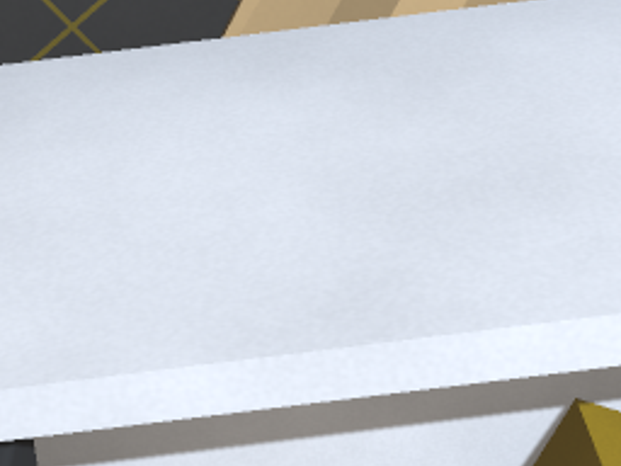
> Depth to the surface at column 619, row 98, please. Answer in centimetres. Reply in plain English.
The surface at column 619, row 98 has a depth from the camera of 14.6 cm.
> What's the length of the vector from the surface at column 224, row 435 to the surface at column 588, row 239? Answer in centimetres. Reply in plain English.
distance from the surface at column 224, row 435 to the surface at column 588, row 239 is roughly 9.9 cm
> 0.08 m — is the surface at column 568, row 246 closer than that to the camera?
No.
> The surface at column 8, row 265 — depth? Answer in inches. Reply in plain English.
Along the camera's viewing axis, the surface at column 8, row 265 is 5.0 in out.
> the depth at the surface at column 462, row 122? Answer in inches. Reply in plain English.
The z-distance from the camera to the surface at column 462, row 122 is 5.7 in.
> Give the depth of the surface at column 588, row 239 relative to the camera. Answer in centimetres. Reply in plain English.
The surface at column 588, row 239 is at a depth of 12.1 cm.
